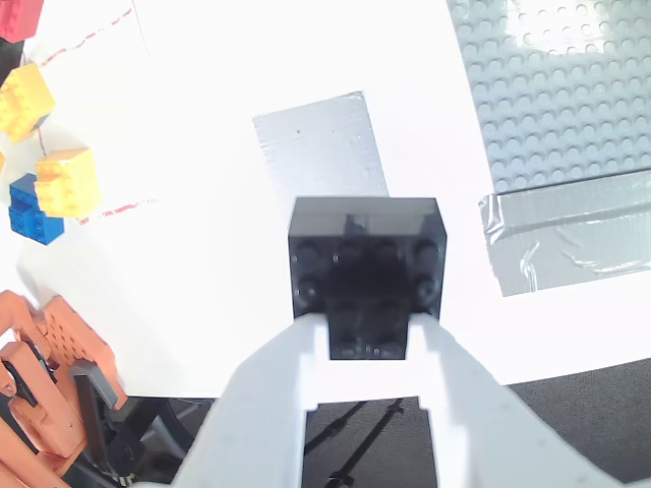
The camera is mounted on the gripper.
Estimate the true distance between the spot at pixel <110, 414> and the black Lego brick located at <366, 266>. Answer in cm.
Somewhere around 30.3 cm.

Can you measure the grey baseplate located at <559, 92> to the spot at pixel <17, 343> in cm?
Best guess: 34.9 cm.

I'm wondering how far the spot at pixel <402, 43> is from the spot at pixel <186, 114>. Answer in cm.
Somewhere around 10.6 cm.

Which one is more in the foreground, the spot at pixel <136, 133> or the grey baseplate located at <559, 92>?
The grey baseplate located at <559, 92>, it seems.

